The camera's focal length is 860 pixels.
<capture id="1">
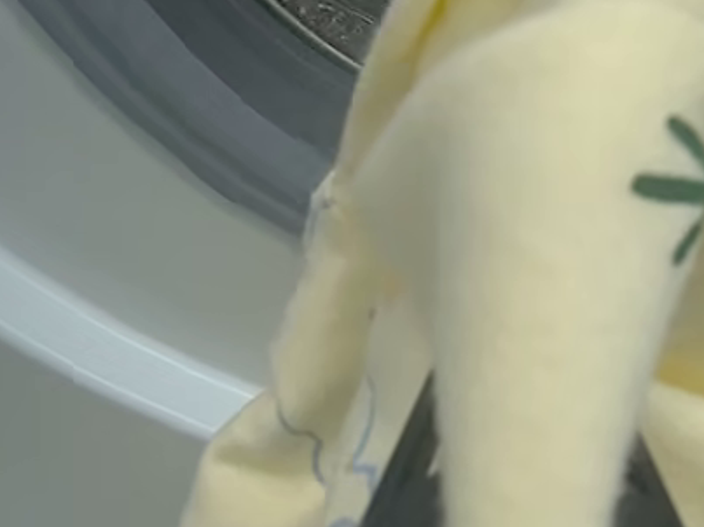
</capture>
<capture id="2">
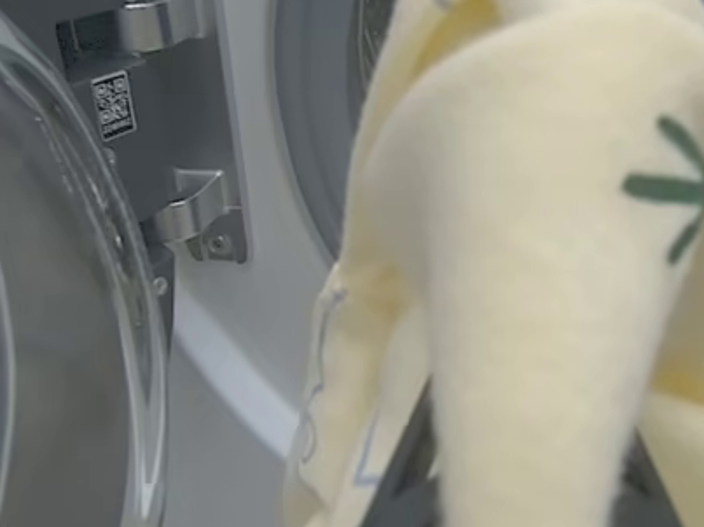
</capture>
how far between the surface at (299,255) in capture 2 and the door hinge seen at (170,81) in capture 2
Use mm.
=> 81
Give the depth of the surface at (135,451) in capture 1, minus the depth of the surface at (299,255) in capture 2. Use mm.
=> -79
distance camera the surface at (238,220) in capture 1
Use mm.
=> 234
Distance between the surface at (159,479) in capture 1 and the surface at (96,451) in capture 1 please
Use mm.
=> 21
